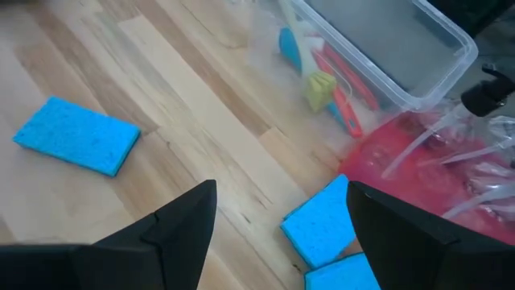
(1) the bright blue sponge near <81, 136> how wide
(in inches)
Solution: About 2.5 in
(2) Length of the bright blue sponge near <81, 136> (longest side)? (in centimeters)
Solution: About 11.0 cm
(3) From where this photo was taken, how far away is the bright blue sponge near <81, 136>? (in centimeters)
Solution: About 28.7 cm
